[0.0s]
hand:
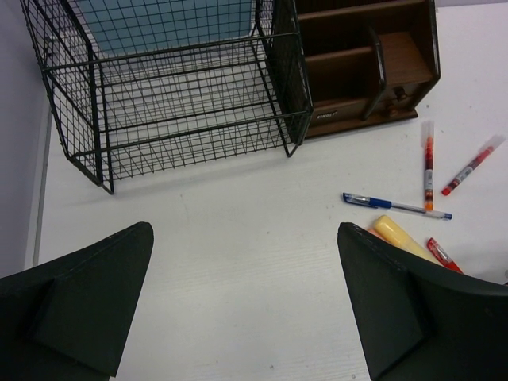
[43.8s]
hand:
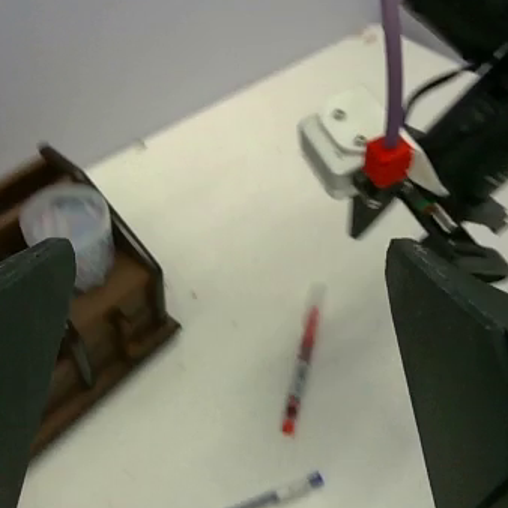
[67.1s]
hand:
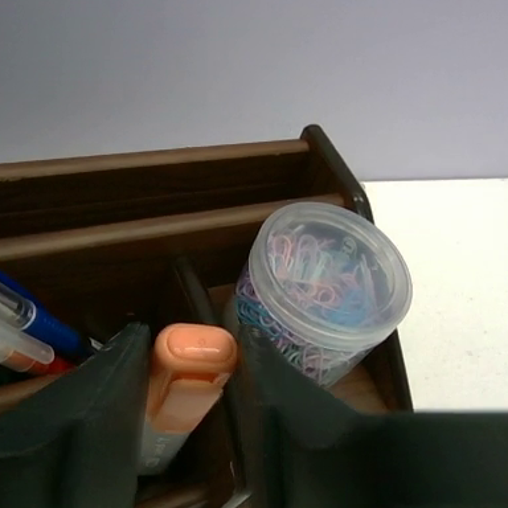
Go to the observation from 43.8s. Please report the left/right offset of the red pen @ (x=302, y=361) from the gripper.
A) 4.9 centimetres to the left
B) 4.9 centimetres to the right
B
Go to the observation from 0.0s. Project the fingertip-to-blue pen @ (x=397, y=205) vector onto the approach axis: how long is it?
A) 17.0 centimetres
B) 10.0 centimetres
A
